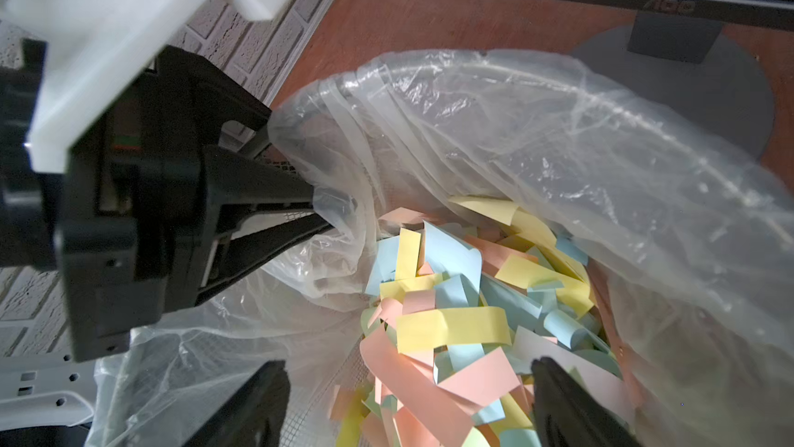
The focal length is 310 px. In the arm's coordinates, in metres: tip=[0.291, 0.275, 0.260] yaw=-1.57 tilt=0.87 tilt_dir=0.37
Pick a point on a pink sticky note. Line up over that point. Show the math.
Pink sticky note: at (429, 403)
Going straight down, the gripper lands at: (472, 352)
Gap right in the image ~ -0.020 m
Gap up in the image ~ -0.022 m
Image right, in the arm's axes = (cos(yaw), sin(yaw)) = (cos(-1.57), sin(-1.57)) = (0.001, -1.000)
Image up, in the arm's axes = (-sin(yaw), cos(yaw)) = (1.000, 0.001)
Move = gap right * image right + gap up * image up = -0.020 * (0.001, -1.000) + (-0.022) * (1.000, 0.001) = (-0.022, 0.020) m
Target = tip + move = (0.291, 0.275) + (-0.022, 0.020) = (0.269, 0.295) m
Distance to move = sqrt((-0.022)**2 + 0.020**2) = 0.030 m
Lined up before the move (within 0.02 m)? 0.030 >= 0.02, so no
